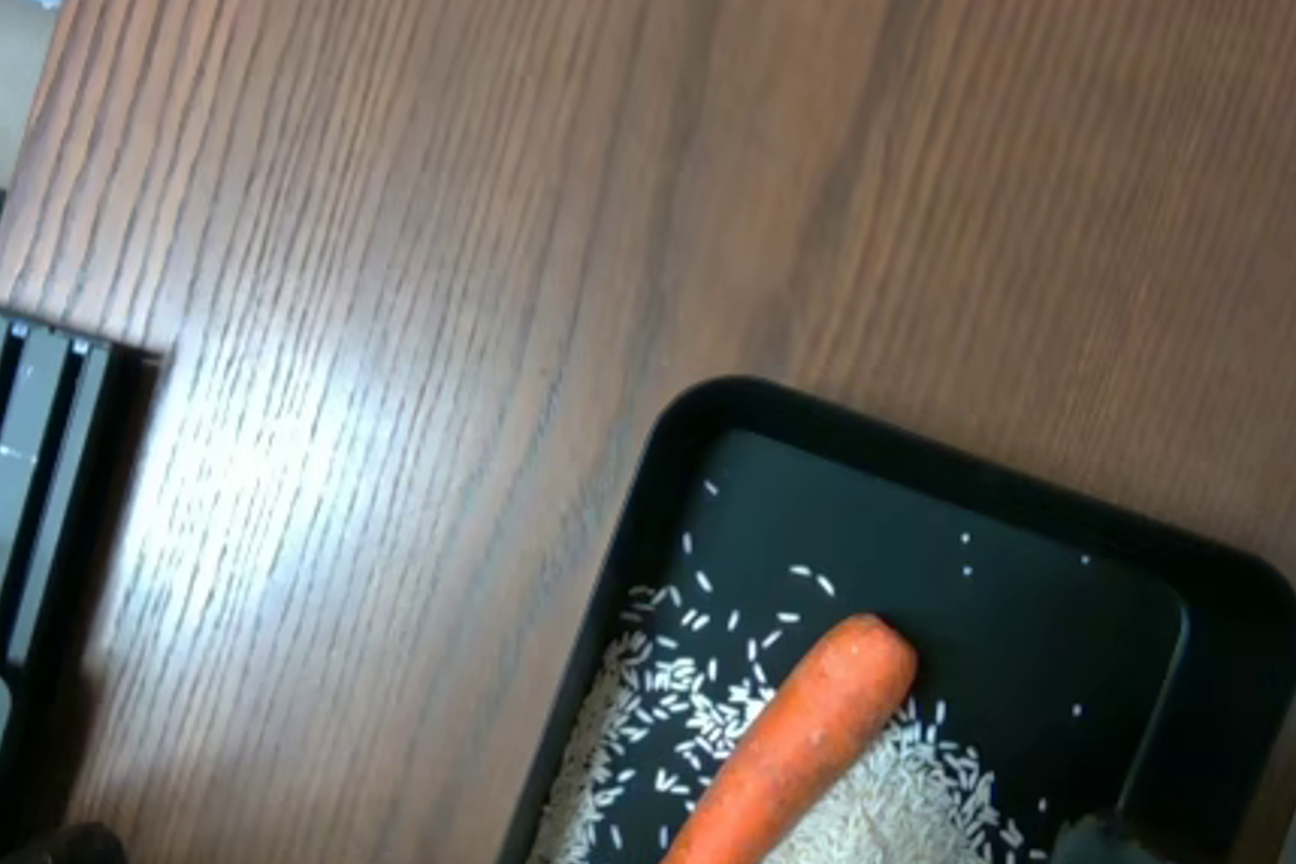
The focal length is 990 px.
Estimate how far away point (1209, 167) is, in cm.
29.8
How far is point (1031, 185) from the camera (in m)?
0.30
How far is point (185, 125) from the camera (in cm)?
31.0
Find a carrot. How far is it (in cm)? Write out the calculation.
Location: (817, 729)
Endpoints: (716, 775), (787, 831)
Apparent size = sqrt((787 - 716)**2 + (831 - 775)**2) = 90 px
Physical size ~ 2.7 cm
Depth = focal length * physical size / apparent size = 990 * 2.7 / 90 = 29.7 cm
